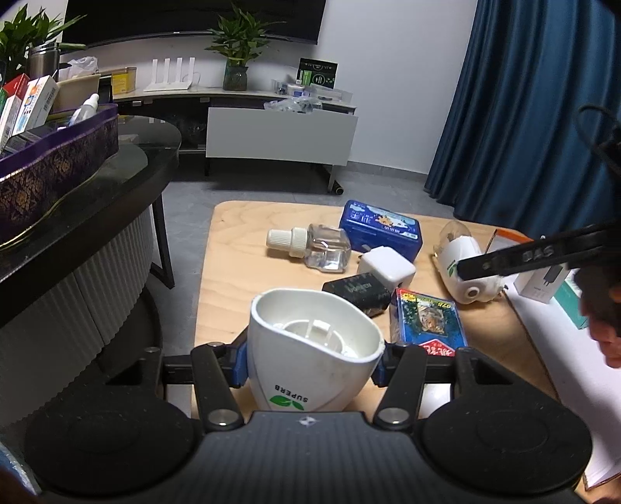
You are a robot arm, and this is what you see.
Of point (114, 320) and point (516, 131), nearest the camera position is point (114, 320).
Of point (394, 236) and point (200, 106), the one nearer the lens is point (394, 236).
Between point (343, 146) and point (114, 320), the distance is 111 cm.
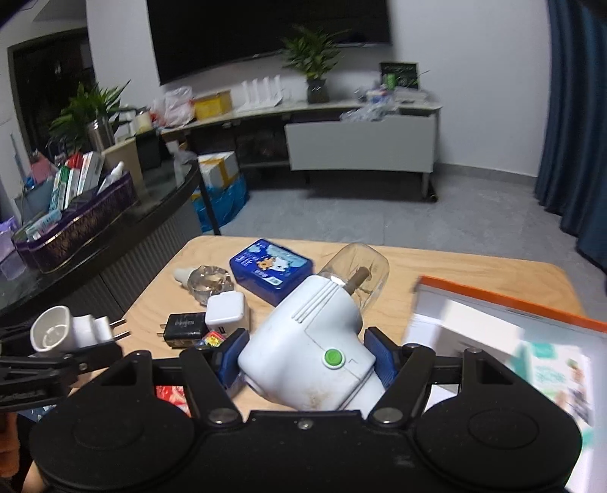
Of point (411, 132) and point (202, 66), nearest the camera position is point (411, 132).
Of point (151, 444) and point (465, 280), the one nearer the lens is point (151, 444).
Between point (151, 444) and point (411, 132), the distance is 118 cm.
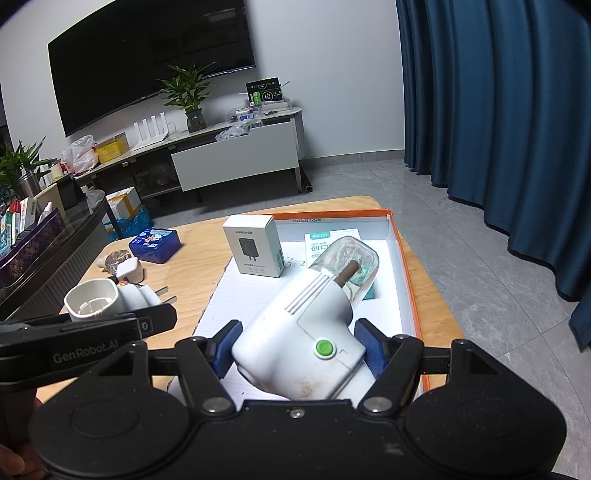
Of point (401, 110) and point (103, 270), nearest the camera position is point (103, 270).
Of point (428, 110) and point (286, 341), the one nearer the lens is point (286, 341).
Between point (180, 469) and point (286, 341), the distance is 7 cm.
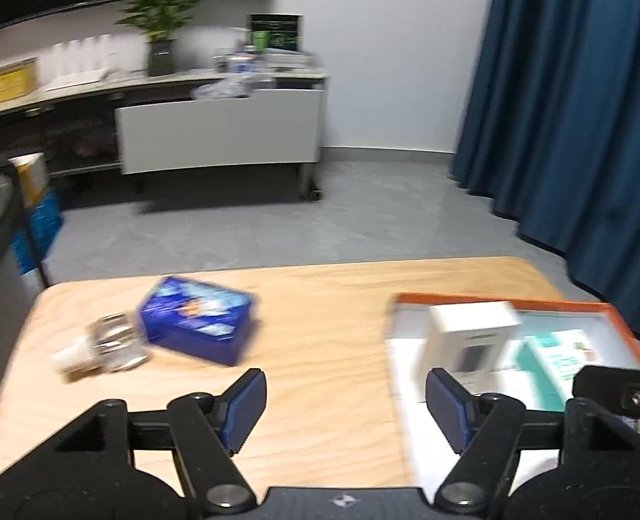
Of point (414, 318) and point (160, 269), nearest the camera position is point (414, 318).
Of point (517, 44) and point (187, 315), the one nearer the lens is point (187, 315).
Between point (187, 315) and point (517, 44), the distance is 157 cm.
